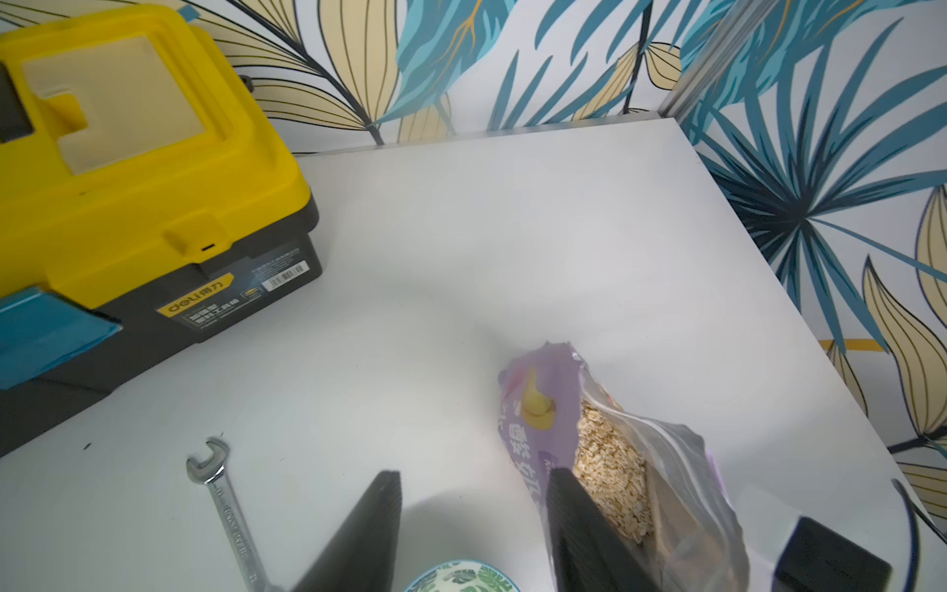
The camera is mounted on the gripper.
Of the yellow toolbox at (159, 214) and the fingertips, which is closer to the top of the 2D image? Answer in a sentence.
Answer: The yellow toolbox at (159, 214) is nearer the top of the 2D image than the fingertips.
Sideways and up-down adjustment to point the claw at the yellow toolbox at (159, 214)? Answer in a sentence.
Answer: 18.4 cm to the left and 3.9 cm up should do it.
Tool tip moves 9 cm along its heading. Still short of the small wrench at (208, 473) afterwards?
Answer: Yes
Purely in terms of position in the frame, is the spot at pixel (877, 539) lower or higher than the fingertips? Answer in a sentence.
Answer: The spot at pixel (877, 539) is lower in the frame.
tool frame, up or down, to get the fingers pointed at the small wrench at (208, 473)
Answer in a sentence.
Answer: For pointing at the small wrench at (208, 473), the required vertical shift in the gripper's own frame is down.
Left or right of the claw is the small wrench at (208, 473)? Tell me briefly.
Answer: left
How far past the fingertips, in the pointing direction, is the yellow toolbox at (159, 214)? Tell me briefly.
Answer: Something like 13.1 cm.
